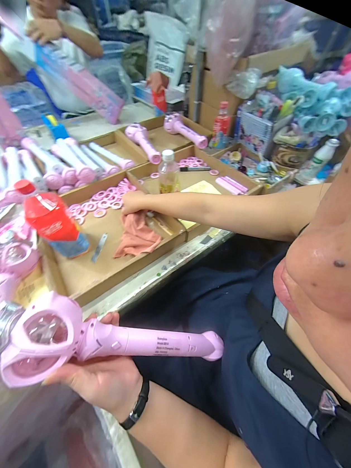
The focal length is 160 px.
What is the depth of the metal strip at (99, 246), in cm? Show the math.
Opposite edges: (106, 233), (92, 262)
Real size ≈ 9.6 cm
Apparent size = sqrt((106 - 92)^2 + (262 - 233)^2) = 32 px
Depth = focal length * real size / apparent size = 160 * 9.6 / 32 = 48.0 cm
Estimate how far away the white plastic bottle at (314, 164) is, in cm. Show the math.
Opposite edges: (334, 138), (300, 185)
Real size ≈ 22.2 cm
Apparent size = sqrt((334 - 300)^2 + (185 - 138)^2) = 58 px
Depth = focal length * real size / apparent size = 160 * 22.2 / 58 = 61.2 cm
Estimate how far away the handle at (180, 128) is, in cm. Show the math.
Opposite edges: (164, 118), (207, 141)
Real size ≈ 24.3 cm
Apparent size = sqrt((207 - 164)^2 + (141 - 118)^2) = 49 px
Depth = focal length * real size / apparent size = 160 * 24.3 / 49 = 79.3 cm
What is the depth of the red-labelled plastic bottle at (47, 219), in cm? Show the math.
Opposite edges: (23, 179), (75, 257)
Real size ≈ 23.0 cm
Apparent size = sqrt((75 - 23)^2 + (257 - 179)^2) = 94 px
Depth = focal length * real size / apparent size = 160 * 23.0 / 94 = 39.1 cm
